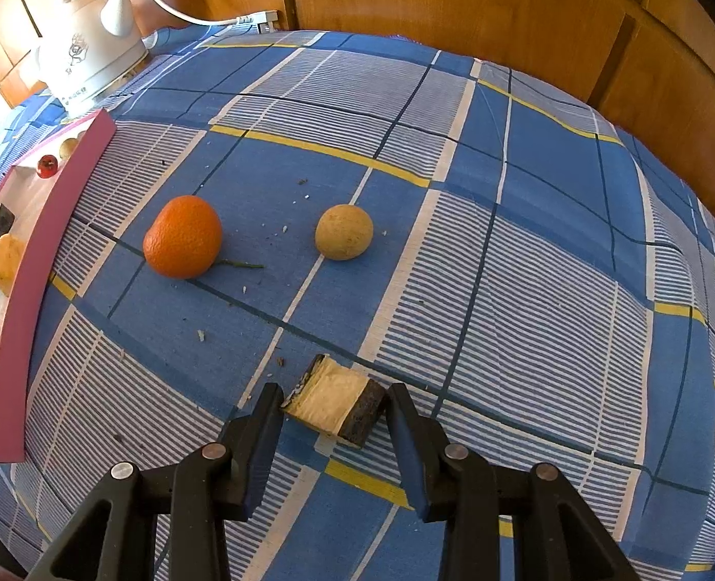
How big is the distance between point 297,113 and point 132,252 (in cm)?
14.6

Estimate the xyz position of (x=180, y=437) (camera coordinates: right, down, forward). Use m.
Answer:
(-0.078, 0.065, 0.113)

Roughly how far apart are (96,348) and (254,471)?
0.425ft

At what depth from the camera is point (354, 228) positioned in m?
0.139

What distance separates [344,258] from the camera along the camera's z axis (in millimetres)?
146

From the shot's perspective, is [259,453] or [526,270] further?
[526,270]

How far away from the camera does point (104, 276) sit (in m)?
0.145

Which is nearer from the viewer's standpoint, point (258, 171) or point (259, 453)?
point (259, 453)

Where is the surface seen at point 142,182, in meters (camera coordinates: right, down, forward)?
(-0.151, -0.080, 0.176)

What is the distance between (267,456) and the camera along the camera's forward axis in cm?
8.2

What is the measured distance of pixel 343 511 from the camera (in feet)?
0.340

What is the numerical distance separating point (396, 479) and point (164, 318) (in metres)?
0.132

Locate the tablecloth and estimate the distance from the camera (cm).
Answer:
[520, 283], 14.9 cm

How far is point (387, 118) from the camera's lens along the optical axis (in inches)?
7.77

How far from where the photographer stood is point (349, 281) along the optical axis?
14.8 cm

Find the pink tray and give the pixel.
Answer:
(28, 303)

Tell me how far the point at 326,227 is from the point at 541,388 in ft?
0.415

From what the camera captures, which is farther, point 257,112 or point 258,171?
point 257,112

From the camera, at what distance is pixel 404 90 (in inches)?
8.47
